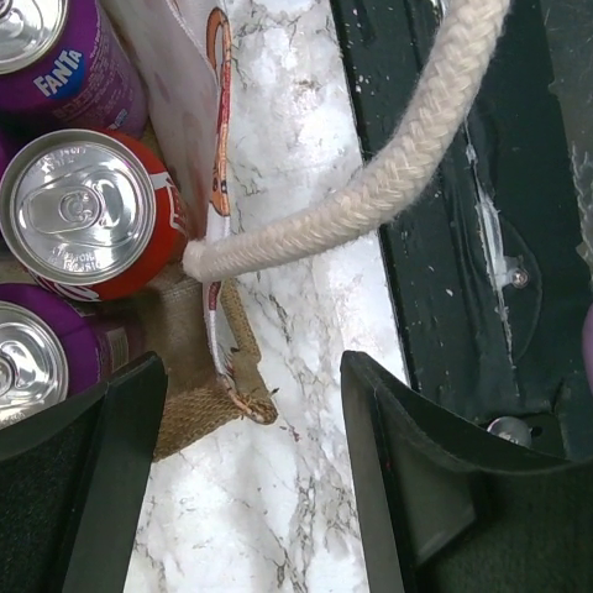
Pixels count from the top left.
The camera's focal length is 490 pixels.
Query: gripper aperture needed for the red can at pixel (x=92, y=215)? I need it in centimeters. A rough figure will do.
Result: 6 cm
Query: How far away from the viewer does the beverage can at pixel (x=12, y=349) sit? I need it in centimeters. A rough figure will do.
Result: 17 cm
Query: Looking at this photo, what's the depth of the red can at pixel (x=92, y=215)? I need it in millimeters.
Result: 166 mm
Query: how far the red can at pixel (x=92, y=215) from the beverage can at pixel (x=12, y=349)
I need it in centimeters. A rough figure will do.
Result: 5 cm
